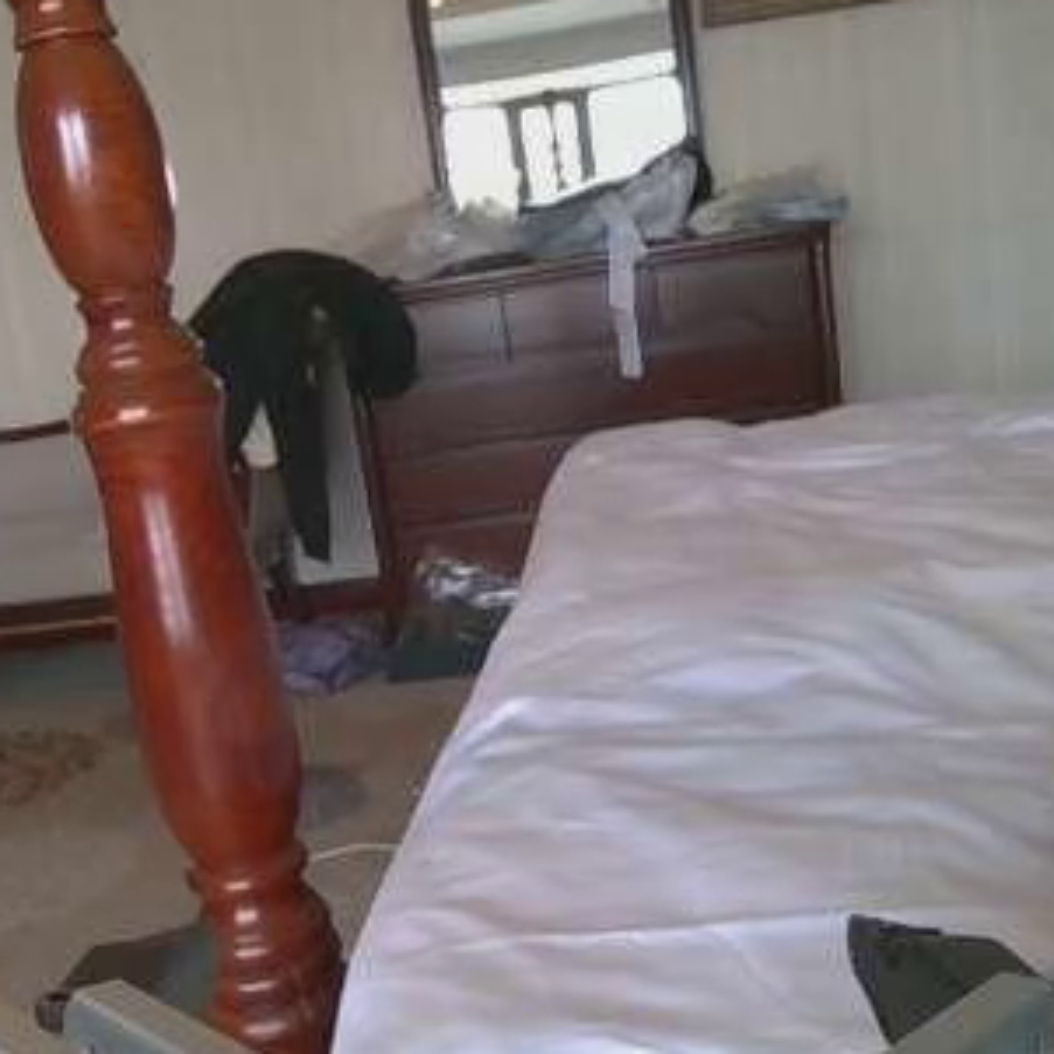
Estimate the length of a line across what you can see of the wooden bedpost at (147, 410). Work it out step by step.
Actual size ≈ 8.2 cm
Edge pixels: (78, 426), (219, 395)
Size in pixels = √((219 − 78)² + (426 − 395)²) = 144 px
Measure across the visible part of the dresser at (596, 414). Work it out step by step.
Actual size ≈ 114.6 cm
Edge pixels: (365, 451), (839, 376)
Size in pixels = √((839 − 365)² + (451 − 376)²) = 480 px
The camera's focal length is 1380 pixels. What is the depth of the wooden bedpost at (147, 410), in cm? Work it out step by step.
Distance = focal length × actual size / size in pixels = 1380 × 8.2 / 144 = 78.6 cm
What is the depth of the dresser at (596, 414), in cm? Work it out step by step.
Distance = focal length × actual size / size in pixels = 1380 × 114.6 / 480 = 329.5 cm
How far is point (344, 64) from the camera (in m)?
3.636
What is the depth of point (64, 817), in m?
2.614
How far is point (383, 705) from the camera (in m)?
3.034
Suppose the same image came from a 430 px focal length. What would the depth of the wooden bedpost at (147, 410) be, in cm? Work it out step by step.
Distance = focal length × actual size / size in pixels = 430 × 8.2 / 144 = 24.5 cm
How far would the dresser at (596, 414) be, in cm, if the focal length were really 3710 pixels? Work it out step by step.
Distance = focal length × actual size / size in pixels = 3710 × 114.6 / 480 = 885.8 cm
